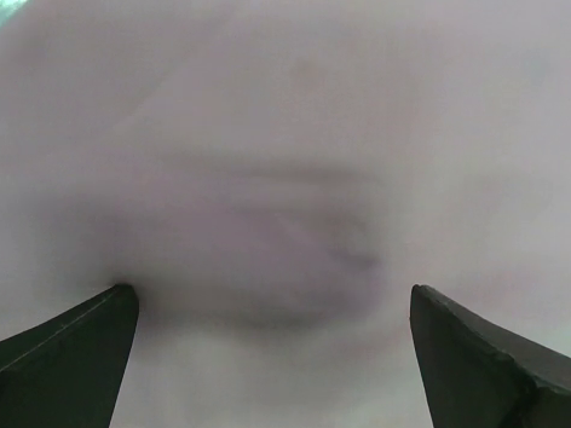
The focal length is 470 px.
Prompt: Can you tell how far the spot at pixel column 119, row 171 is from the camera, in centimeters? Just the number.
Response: 13.6

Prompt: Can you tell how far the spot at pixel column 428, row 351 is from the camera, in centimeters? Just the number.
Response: 12.7

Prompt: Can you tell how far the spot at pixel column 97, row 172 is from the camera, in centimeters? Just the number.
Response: 13.5

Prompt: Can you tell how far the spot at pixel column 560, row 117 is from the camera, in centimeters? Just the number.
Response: 16.0

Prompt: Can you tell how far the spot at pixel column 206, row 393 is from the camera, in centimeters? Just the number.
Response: 16.7

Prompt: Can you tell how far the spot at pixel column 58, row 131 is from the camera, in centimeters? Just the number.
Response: 12.9

